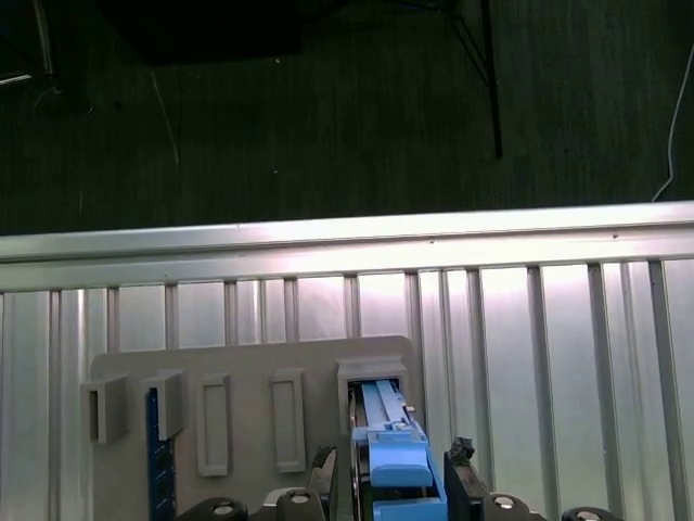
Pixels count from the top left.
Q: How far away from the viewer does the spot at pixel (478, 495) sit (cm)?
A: 9.9
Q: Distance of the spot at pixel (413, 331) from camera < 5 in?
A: No.
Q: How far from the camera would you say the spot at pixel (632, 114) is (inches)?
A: 42.9
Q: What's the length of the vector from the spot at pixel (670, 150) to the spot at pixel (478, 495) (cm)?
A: 130.2
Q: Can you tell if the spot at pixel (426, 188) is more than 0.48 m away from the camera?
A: Yes.
